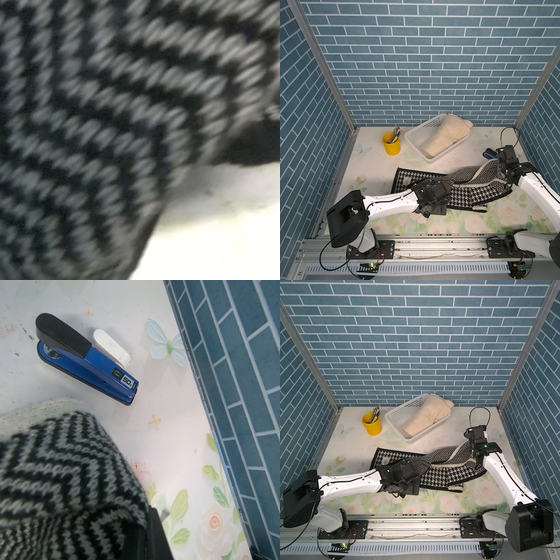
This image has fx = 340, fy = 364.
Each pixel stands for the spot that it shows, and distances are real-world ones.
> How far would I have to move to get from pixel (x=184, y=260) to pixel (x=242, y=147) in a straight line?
49 mm.
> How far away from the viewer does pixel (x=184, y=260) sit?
144 mm.
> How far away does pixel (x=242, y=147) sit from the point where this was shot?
130 mm.
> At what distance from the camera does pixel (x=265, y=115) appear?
127 mm.
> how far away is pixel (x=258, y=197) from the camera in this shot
139 mm.
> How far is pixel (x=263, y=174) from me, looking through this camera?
136 mm.
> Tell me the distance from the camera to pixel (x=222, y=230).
141 mm.
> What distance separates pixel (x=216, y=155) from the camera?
131 mm.
